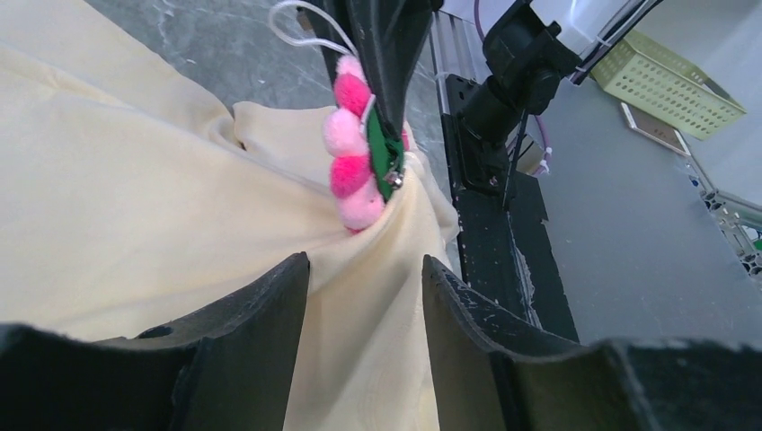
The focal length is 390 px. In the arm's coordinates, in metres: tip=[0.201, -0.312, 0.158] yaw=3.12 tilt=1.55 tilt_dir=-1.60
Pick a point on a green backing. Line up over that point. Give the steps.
Green backing: at (383, 162)
Spot straight below the gripper: (358, 272)
Error right in the image ≈ -0.004 m
Error up in the image ≈ 0.025 m
Image right, in the arm's axes = (cos(yaw), sin(yaw)) = (cos(3.12), sin(3.12)) = (-1.000, 0.022)
Image up, in the arm's axes = (-sin(yaw), cos(yaw)) = (-0.022, -1.000)
Move = error right × image right + error up × image up = -0.004 × (-1.000, 0.022) + 0.025 × (-0.022, -1.000) = (0.003, -0.025) m
Goal = tip + move = (0.201, -0.312) + (0.003, -0.025) = (0.204, -0.337) m
Distance to move = √(0.003² + (-0.025)²) = 0.025 m
Already lined up (within 0.02 m)? 0.025 ≥ 0.02, so no
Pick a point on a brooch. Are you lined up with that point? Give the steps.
Brooch: at (354, 148)
Spot straight below the gripper: (358, 272)
Error right in the image ≈ -0.016 m
Error up in the image ≈ 0.020 m
Image right, in the arm's axes = (cos(yaw), sin(yaw)) = (cos(3.12), sin(3.12)) = (-1.000, 0.022)
Image up, in the arm's axes = (-sin(yaw), cos(yaw)) = (-0.022, -1.000)
Move = error right × image right + error up × image up = -0.016 × (-1.000, 0.022) + 0.020 × (-0.022, -1.000) = (0.016, -0.020) m
Goal = tip + move = (0.201, -0.312) + (0.016, -0.020) = (0.217, -0.332) m
Distance to move = √(0.016² + (-0.020)²) = 0.026 m
Lined up (within 0.02 m)? 0.026 ≥ 0.02, so no
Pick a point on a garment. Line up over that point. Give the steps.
Garment: at (135, 206)
Spot straight below the gripper: (358, 272)
Error right in the image ≈ -0.128 m
Error up in the image ≈ 0.092 m
Image right, in the arm's axes = (cos(yaw), sin(yaw)) = (cos(3.12), sin(3.12)) = (-1.000, 0.022)
Image up, in the arm's axes = (-sin(yaw), cos(yaw)) = (-0.022, -1.000)
Move = error right × image right + error up × image up = -0.128 × (-1.000, 0.022) + 0.092 × (-0.022, -1.000) = (0.126, -0.095) m
Goal = tip + move = (0.201, -0.312) + (0.126, -0.095) = (0.327, -0.407) m
Distance to move = √(0.126² + (-0.095)²) = 0.158 m
Already lined up (within 0.02 m)? 0.158 ≥ 0.02, so no
